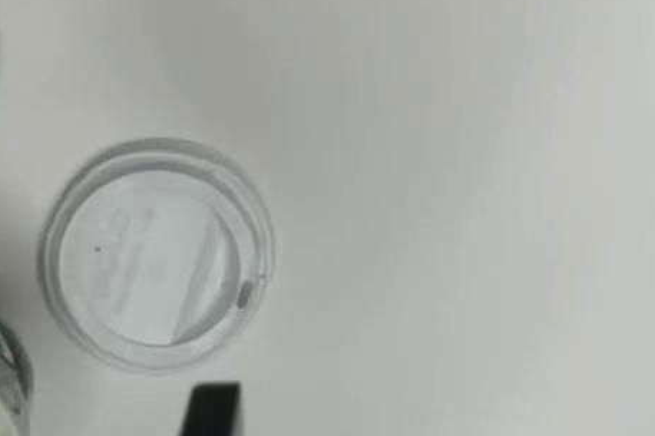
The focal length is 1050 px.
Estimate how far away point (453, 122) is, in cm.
41.6
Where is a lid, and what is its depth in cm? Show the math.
Location: (161, 225)
Opposite edges: (98, 354), (218, 154)
Size in pixels = sqrt((218 - 98)^2 + (354 - 154)^2) = 233 px
Physical size: about 9.3 cm
Depth = focal length * physical size / size in pixels = 1050 * 9.3 / 233 = 41.9 cm
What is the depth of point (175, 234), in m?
0.411
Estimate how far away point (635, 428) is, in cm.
46.6
